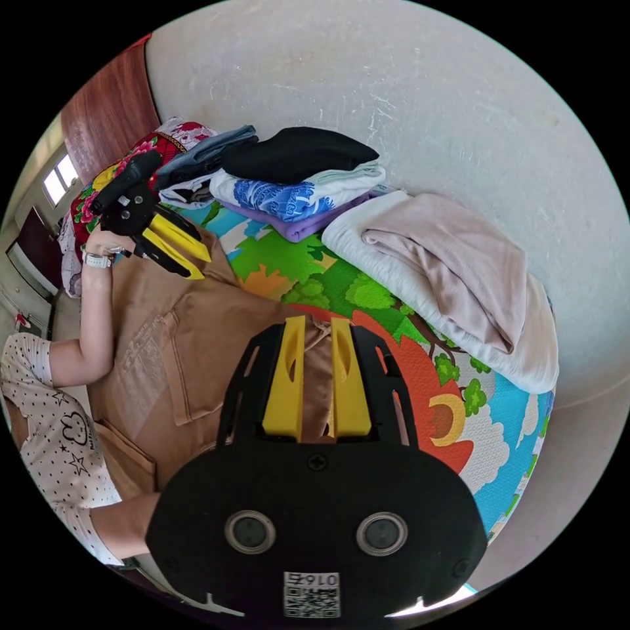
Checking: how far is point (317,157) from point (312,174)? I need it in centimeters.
3.8 cm
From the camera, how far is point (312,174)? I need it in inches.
10.6 in
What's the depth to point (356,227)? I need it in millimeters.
312 mm
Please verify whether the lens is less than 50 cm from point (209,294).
yes
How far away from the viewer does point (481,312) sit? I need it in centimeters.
19.8 cm
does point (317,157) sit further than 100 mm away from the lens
yes
